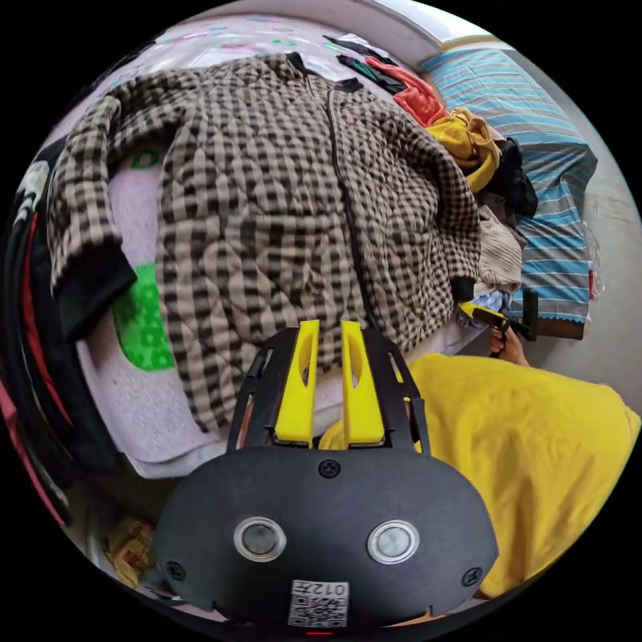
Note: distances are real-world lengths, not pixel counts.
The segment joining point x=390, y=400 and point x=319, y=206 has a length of 0.248 meters.
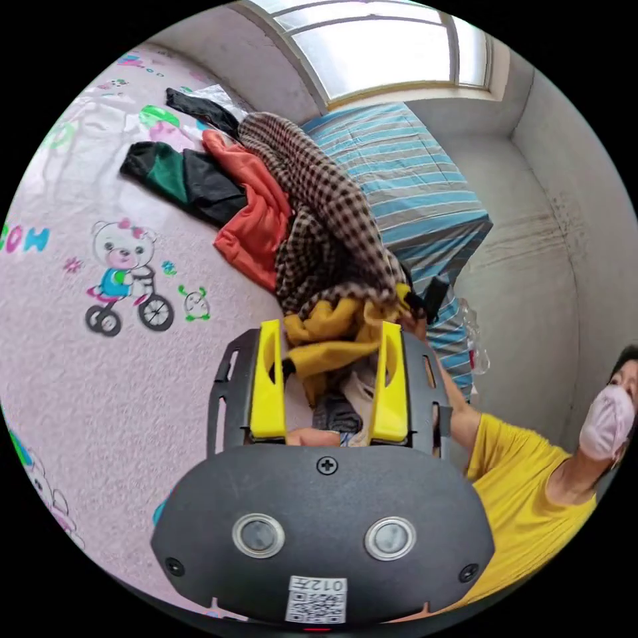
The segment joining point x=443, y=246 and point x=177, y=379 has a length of 1.114 meters.
